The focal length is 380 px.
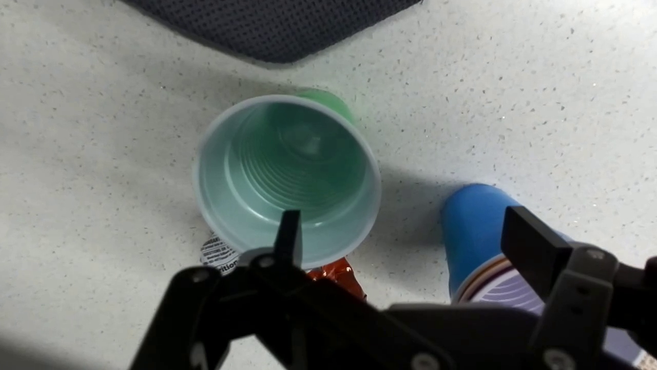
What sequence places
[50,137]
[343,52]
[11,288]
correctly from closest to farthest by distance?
[343,52] → [50,137] → [11,288]

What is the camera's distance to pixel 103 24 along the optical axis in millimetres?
276

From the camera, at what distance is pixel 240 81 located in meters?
0.281

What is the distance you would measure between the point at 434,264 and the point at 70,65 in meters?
0.335

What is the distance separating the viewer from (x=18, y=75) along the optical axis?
297 mm

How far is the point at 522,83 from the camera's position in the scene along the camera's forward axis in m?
0.263

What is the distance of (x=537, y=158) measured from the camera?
282 millimetres

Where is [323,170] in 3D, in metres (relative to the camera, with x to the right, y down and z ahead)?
(-0.006, -0.011, 0.294)

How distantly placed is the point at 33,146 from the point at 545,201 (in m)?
0.425

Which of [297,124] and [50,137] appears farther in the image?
[50,137]

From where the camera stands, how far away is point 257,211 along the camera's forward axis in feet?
0.745

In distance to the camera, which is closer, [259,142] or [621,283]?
[621,283]

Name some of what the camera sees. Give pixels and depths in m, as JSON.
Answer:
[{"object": "green cup", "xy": [288, 174], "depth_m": 0.277}]

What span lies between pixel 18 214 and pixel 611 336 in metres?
0.468

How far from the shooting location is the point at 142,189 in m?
0.327

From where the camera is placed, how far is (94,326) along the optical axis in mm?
399

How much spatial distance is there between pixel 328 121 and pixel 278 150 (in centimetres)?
4.3

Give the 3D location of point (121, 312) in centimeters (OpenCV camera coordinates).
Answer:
(-21.4, 13.0, 38.6)
